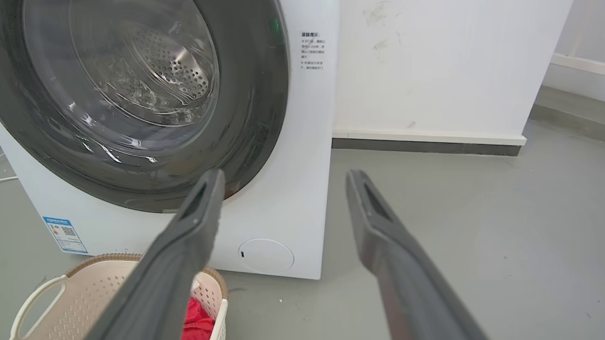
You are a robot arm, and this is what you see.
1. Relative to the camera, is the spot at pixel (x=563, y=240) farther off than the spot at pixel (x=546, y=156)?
no
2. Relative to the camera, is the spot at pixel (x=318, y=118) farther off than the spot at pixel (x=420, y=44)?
no
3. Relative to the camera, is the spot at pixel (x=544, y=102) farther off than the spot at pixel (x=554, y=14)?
yes
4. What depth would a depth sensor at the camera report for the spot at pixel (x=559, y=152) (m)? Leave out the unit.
1.163
